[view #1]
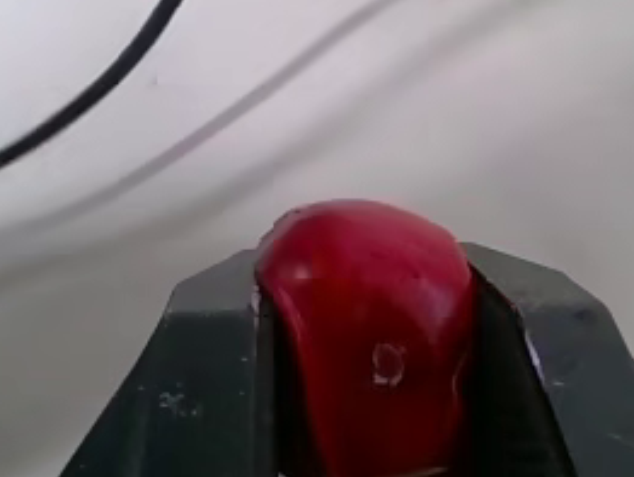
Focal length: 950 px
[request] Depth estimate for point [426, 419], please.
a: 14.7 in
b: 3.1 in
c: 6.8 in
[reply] b
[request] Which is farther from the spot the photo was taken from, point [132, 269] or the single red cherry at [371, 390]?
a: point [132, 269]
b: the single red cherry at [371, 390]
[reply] a
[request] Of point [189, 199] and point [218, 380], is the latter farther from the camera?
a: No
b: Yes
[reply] a
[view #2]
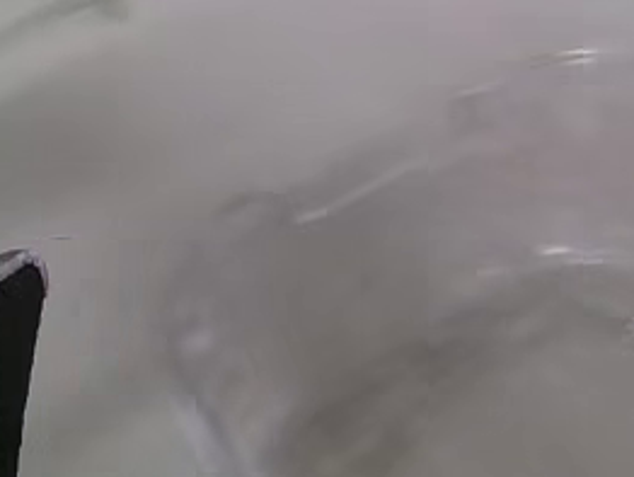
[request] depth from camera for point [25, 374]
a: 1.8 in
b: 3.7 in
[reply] b
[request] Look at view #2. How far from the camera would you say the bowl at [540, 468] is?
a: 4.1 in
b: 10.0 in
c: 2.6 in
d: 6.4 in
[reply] b
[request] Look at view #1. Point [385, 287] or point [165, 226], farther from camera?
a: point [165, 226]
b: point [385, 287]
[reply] a
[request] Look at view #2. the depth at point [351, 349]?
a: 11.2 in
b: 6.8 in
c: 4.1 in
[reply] a
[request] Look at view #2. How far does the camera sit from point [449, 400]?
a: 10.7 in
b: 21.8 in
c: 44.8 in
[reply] a
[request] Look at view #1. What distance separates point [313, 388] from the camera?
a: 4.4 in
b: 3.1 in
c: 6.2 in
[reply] b
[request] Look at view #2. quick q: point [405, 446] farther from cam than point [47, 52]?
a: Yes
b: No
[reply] b
